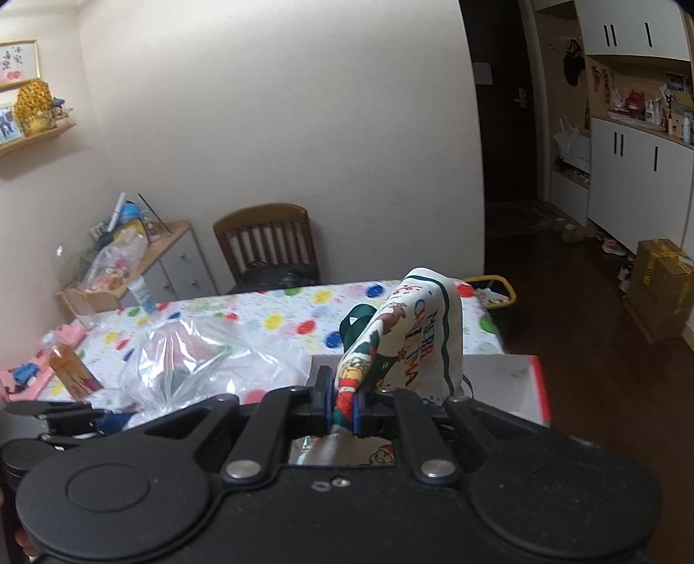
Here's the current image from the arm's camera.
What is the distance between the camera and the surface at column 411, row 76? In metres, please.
1.06 m.
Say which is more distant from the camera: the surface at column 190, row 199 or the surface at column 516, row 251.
The surface at column 516, row 251.
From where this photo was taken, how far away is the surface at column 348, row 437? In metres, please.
0.10 m.
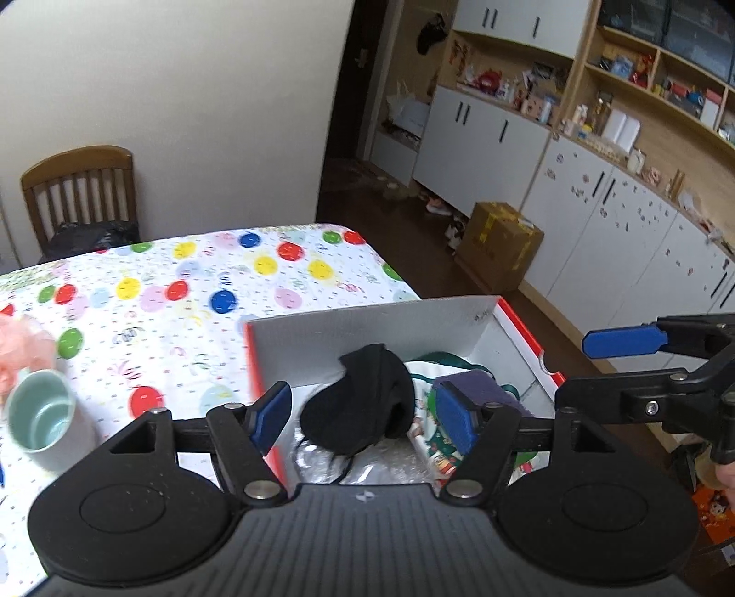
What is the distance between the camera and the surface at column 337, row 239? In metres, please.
0.60 m.
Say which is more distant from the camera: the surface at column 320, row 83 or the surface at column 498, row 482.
The surface at column 320, row 83.
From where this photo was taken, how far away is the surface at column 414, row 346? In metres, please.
0.38 m.
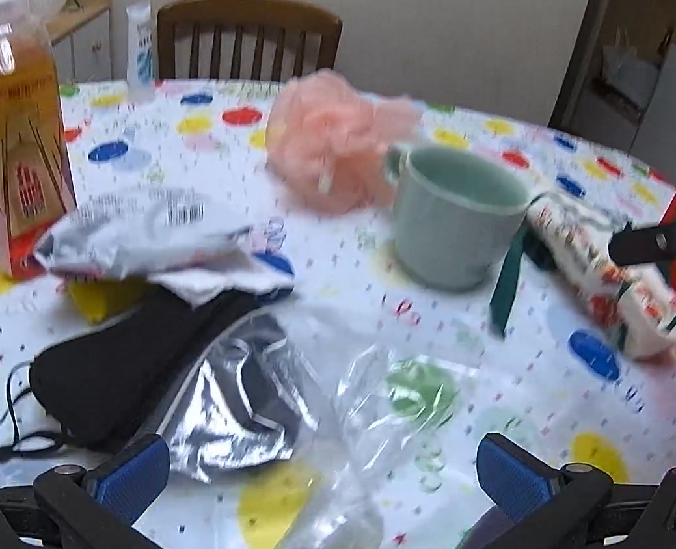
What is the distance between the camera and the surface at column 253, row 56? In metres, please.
1.16 m.
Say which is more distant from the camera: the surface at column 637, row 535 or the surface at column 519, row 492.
The surface at column 519, row 492.
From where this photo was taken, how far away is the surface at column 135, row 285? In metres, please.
0.28 m.
